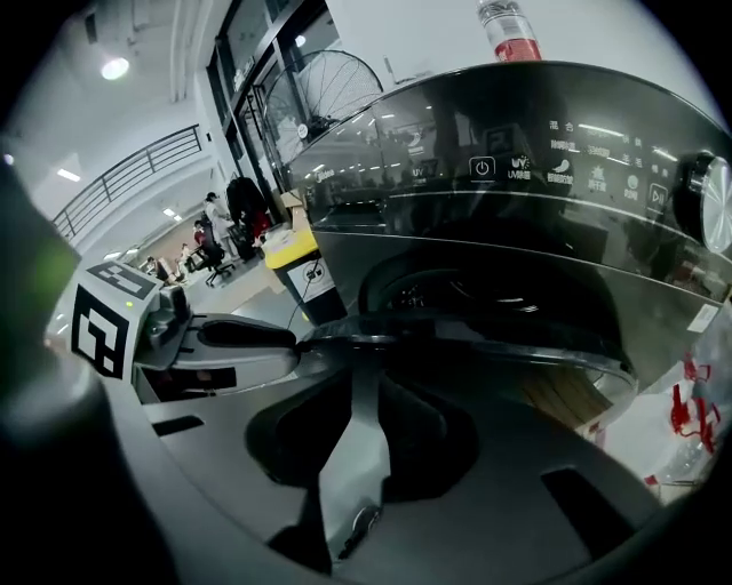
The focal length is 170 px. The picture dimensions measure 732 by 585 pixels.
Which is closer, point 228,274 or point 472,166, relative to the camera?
point 472,166

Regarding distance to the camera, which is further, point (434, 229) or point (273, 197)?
point (273, 197)

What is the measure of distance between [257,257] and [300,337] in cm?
261.7

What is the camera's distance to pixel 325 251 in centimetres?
33.7

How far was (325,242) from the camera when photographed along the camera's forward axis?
0.317m

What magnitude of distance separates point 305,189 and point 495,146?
0.270m

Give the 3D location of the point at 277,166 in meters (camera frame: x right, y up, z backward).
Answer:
(-1.166, 1.588, -1.853)

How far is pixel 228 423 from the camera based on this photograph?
661 millimetres

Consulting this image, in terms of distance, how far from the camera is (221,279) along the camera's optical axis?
2.680 meters

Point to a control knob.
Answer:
(716, 207)

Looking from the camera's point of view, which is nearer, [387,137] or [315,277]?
[387,137]

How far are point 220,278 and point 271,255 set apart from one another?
9.846ft

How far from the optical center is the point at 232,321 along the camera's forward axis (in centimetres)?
13.9

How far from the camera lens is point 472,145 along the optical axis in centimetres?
9.1

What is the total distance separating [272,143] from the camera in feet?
5.467

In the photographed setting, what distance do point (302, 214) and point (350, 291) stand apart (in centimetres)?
126.2

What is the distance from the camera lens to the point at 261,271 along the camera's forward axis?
2.261m

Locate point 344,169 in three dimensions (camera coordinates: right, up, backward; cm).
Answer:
(-2.5, 14.1, -18.3)
